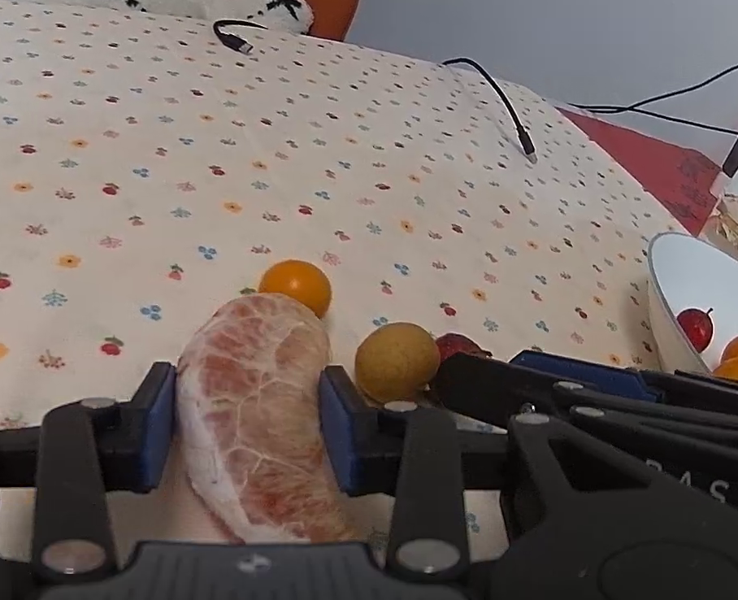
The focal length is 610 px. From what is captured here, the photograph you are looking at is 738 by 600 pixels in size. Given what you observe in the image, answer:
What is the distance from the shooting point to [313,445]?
136mm

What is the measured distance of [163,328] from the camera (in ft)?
0.619

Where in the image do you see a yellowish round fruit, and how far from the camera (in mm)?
(394, 360), 184 mm

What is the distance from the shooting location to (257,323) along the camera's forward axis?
0.158 meters

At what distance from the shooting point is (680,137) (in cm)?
93.4

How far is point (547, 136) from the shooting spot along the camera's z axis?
521 mm

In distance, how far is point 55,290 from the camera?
179mm

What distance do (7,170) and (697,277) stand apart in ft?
1.258

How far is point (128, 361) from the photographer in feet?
0.567

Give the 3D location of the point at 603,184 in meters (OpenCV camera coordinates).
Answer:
(0.203, -0.092, 0.484)

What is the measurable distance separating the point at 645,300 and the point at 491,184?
124 millimetres

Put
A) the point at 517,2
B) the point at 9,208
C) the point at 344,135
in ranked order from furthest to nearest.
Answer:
the point at 517,2
the point at 344,135
the point at 9,208

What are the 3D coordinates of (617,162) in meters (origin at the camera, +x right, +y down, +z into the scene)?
(0.260, -0.132, 0.575)

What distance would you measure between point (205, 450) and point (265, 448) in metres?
0.014

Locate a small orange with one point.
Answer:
[296, 285]

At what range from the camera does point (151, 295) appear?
0.196m

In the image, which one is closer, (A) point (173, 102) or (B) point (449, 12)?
(A) point (173, 102)

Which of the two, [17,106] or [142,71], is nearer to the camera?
[17,106]

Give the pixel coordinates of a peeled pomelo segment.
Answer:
(258,415)

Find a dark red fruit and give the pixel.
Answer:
(453, 343)

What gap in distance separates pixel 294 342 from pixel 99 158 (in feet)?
0.494
